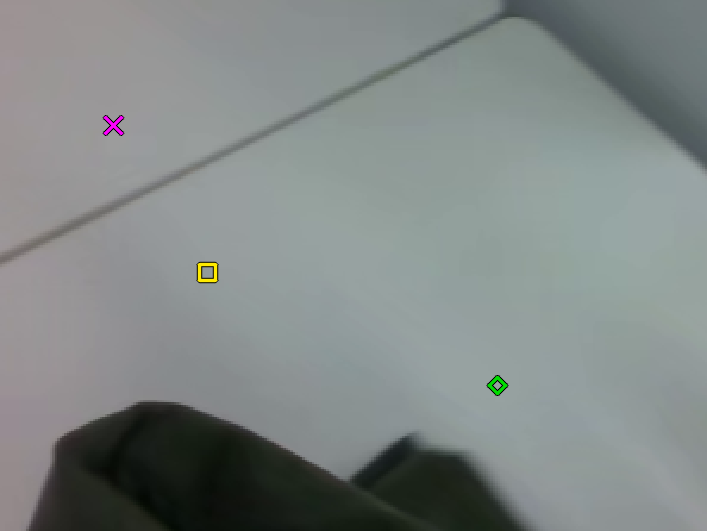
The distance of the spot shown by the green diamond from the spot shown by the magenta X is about 24.9cm.
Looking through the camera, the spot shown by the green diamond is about 55.3cm away.
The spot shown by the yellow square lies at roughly 53.3cm from the camera.
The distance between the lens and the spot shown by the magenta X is 57.1cm.
